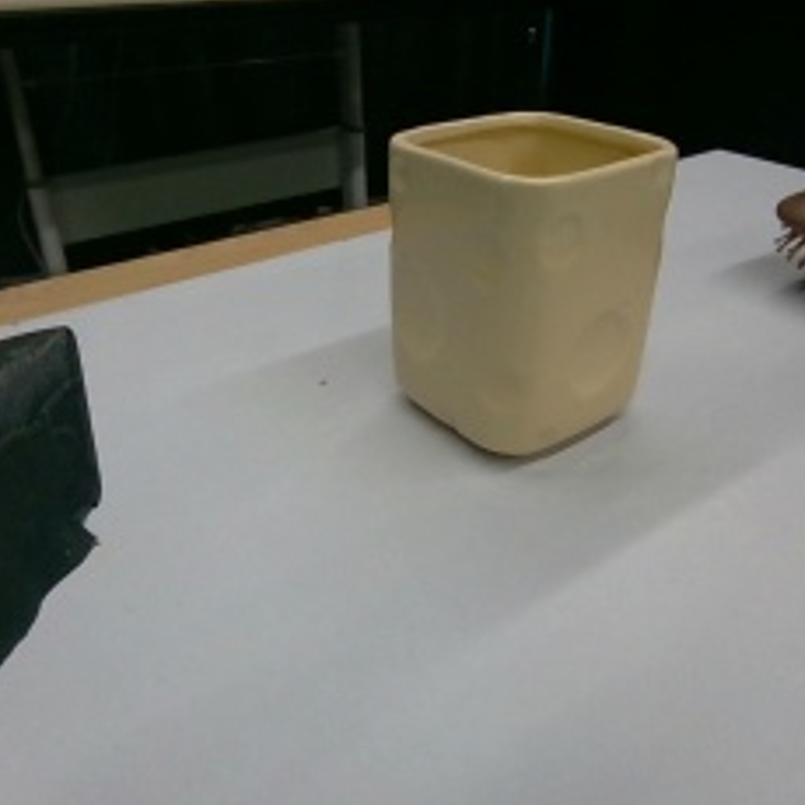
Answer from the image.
Question: If the goal is to get the cup located at (530, 281) farther from the photo's vertical midline, should I tap its right or left side? Return JSON.
Answer: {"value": "left"}

Question: Suppose the cup located at (530, 281) gets flicked horizontally so it crosses the whole picture before leaving. Does it go right or left? Return JSON.
Answer: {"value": "left"}

